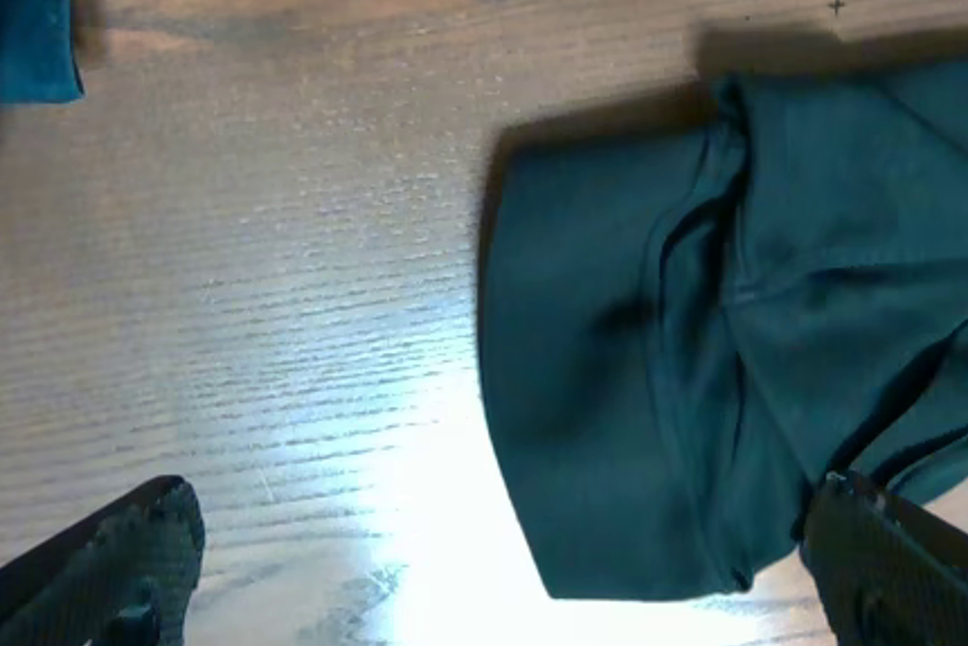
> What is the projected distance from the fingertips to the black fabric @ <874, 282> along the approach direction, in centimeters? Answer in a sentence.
Moving straight along its axis, the tool tip reaches the level of the black fabric @ <874, 282> after 16.1 cm.
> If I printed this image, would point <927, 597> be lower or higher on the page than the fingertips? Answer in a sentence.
In the image, point <927, 597> appears lower than the fingertips.
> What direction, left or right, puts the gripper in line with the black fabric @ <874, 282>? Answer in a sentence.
Relative to the end effector, the black fabric @ <874, 282> falls on the right.
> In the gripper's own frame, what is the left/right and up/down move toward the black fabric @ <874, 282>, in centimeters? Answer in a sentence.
To center the black fabric @ <874, 282> on the tool axis, the gripper moves 13.3 cm right and 5.3 cm down.
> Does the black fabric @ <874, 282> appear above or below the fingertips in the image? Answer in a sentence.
In the image, the black fabric @ <874, 282> is above the fingertips.
